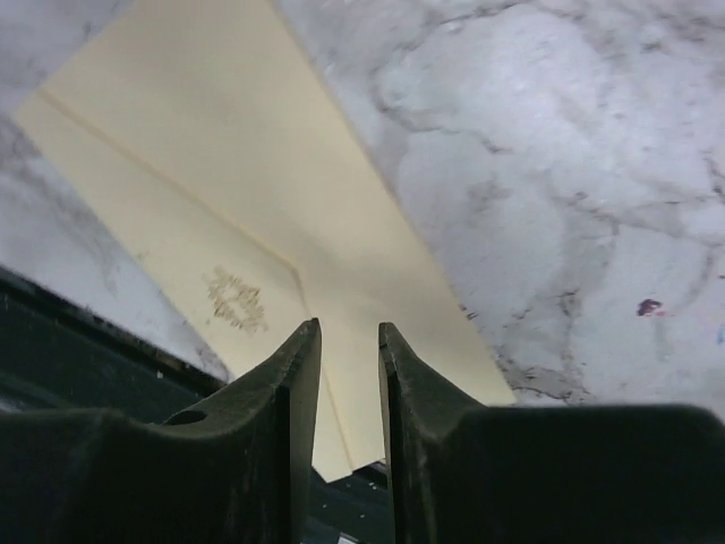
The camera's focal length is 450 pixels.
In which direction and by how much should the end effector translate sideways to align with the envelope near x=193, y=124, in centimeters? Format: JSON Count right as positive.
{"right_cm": -6.0}
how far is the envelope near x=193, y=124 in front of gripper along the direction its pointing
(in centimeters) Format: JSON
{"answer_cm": 7.3}
